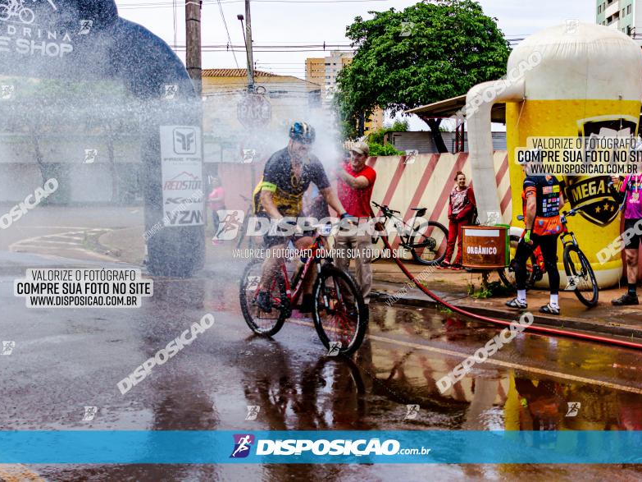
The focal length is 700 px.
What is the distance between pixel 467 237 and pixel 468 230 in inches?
3.9

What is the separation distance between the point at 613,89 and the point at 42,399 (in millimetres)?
8119

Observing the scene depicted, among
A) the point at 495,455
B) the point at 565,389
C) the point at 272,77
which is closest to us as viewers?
the point at 495,455

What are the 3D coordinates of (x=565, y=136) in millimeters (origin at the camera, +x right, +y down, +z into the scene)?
(3366, -1435, 9608)

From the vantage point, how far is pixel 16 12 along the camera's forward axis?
9.98 m

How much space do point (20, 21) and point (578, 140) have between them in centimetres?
804

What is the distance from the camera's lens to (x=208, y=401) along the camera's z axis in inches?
213

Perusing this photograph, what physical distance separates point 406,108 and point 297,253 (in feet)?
111

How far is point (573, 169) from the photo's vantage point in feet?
31.7

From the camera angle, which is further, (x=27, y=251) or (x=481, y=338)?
(x=27, y=251)

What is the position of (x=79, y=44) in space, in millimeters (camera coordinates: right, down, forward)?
(-3613, -2938, 10545)

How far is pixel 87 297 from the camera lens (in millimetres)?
9642

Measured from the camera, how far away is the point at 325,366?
21.0 ft

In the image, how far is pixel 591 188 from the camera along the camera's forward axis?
382 inches

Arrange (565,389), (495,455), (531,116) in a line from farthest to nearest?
(531,116)
(565,389)
(495,455)

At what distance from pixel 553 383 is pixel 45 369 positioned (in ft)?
14.5

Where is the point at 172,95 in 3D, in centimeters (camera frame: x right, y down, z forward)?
(-241, -236, 1142)

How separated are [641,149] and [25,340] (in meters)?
7.71

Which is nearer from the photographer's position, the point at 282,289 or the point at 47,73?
the point at 282,289

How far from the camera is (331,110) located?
49682 mm

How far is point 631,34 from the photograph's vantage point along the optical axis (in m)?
49.1

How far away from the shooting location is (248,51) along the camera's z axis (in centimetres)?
2618

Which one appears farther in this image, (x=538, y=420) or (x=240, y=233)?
(x=240, y=233)
